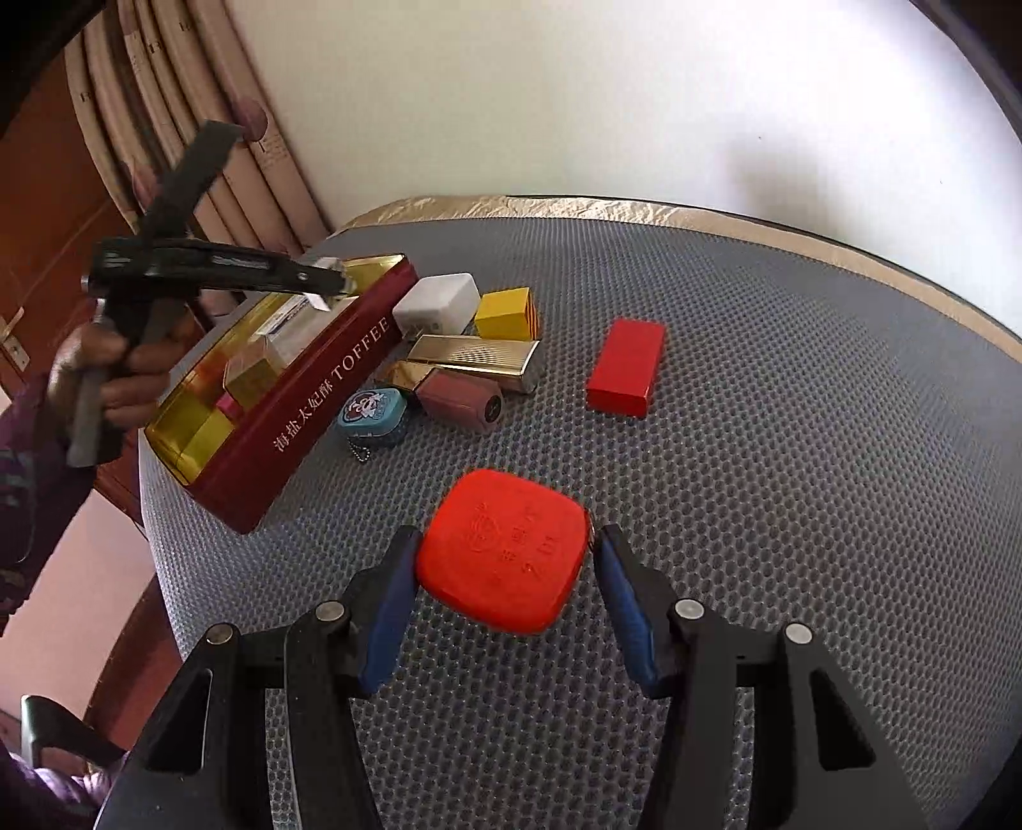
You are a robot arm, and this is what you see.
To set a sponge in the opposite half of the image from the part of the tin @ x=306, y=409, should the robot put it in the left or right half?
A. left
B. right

B

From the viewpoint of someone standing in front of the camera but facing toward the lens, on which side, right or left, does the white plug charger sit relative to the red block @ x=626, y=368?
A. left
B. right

B

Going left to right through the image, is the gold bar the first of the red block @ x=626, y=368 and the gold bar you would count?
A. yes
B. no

A

